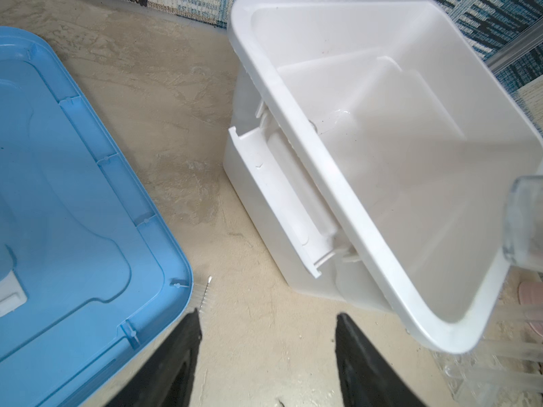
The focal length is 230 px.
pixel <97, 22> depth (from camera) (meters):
0.290
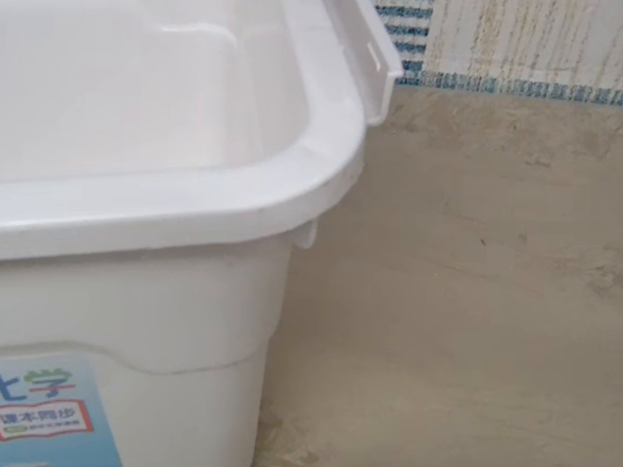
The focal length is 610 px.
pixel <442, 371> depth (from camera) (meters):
0.304
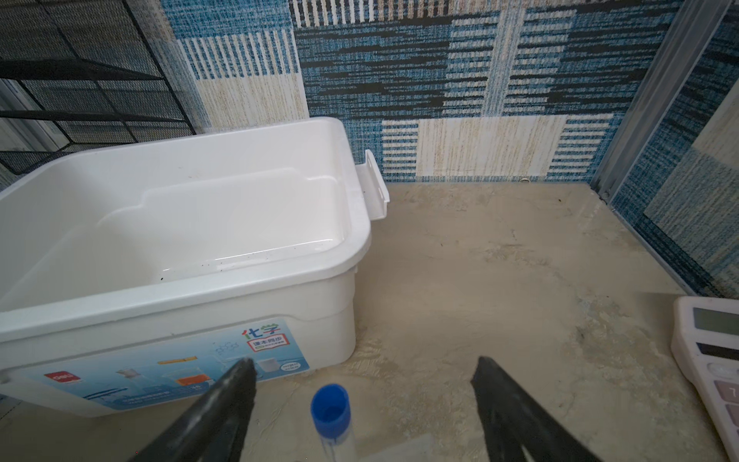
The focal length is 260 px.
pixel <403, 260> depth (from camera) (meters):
0.375
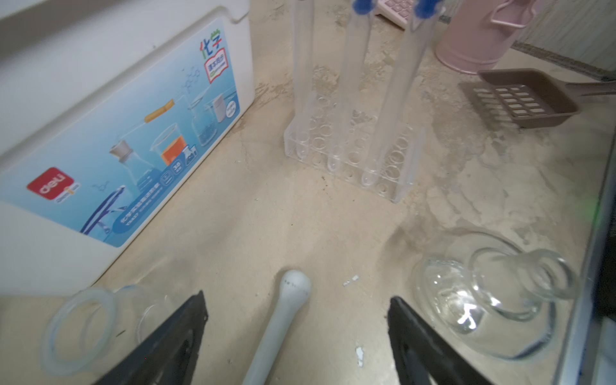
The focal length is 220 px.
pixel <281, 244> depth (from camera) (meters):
0.204
